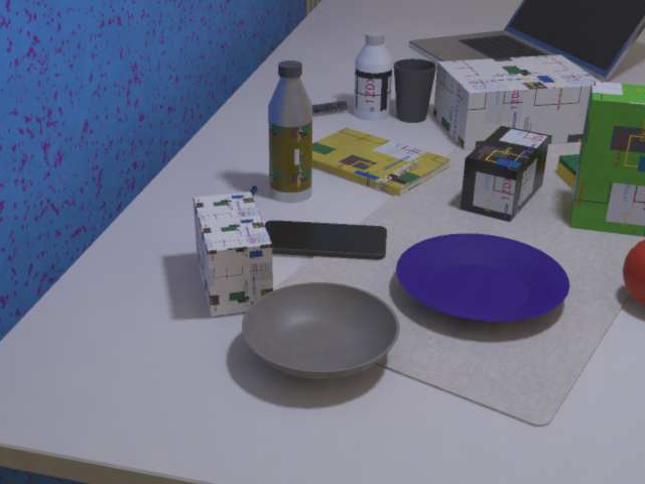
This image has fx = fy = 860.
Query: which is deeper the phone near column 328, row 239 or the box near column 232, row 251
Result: The phone, I'd say.
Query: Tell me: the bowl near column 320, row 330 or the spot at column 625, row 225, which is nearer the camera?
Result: The bowl near column 320, row 330 sits closer.
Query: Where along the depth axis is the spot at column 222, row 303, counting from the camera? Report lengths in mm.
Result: It's about 883 mm away.
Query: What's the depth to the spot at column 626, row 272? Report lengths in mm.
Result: Looks like 905 mm.
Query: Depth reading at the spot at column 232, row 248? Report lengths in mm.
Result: Looks like 856 mm.
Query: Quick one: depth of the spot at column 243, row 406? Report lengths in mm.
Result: The depth is 767 mm.
